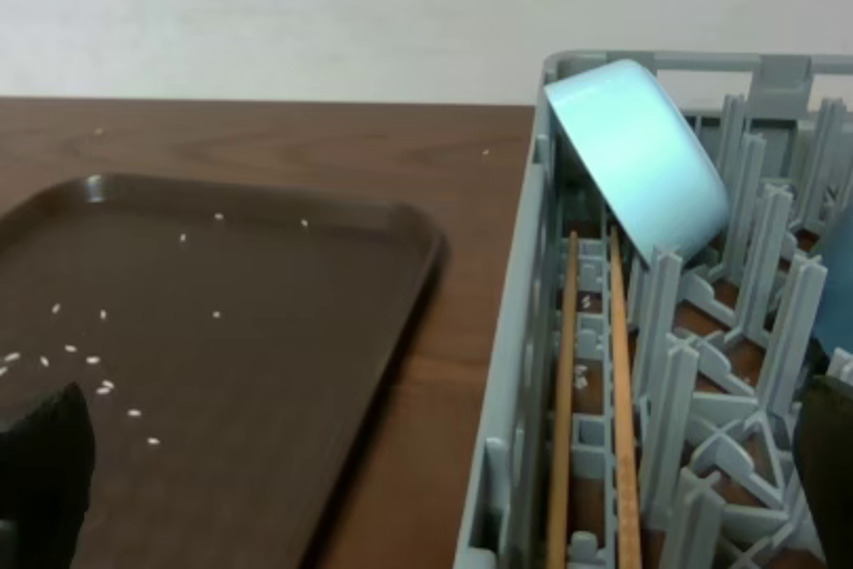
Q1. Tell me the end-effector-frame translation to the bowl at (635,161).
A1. Right 8.3 cm / down 4.7 cm / forward 21.7 cm.

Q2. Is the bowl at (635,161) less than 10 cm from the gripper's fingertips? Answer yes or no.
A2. No.

